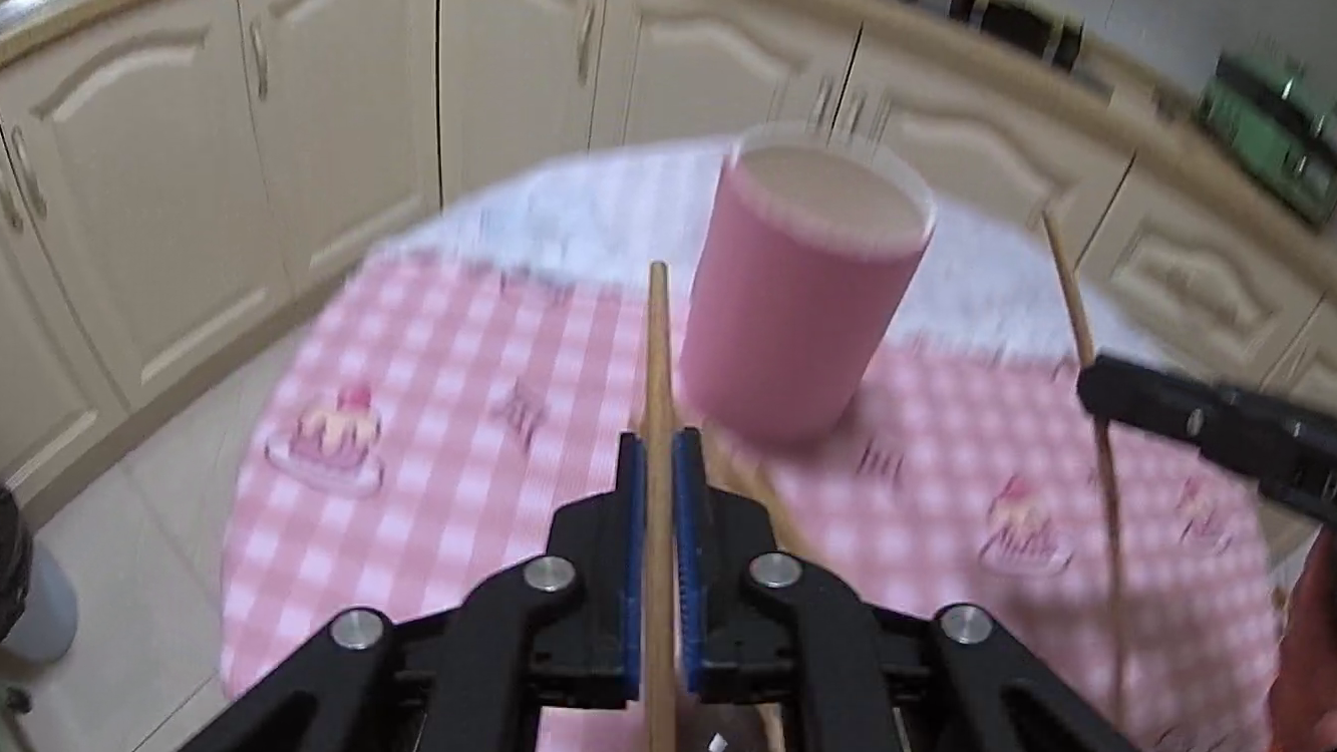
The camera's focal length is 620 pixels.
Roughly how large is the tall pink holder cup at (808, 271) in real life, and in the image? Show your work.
Physical size ≈ 13.1 cm
Edges: (766, 444), (840, 143)
Size in the image = √((840 − 766)² + (444 − 143)²) = 310 px
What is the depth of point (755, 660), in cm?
6.7
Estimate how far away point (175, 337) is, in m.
0.87
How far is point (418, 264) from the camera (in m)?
0.31
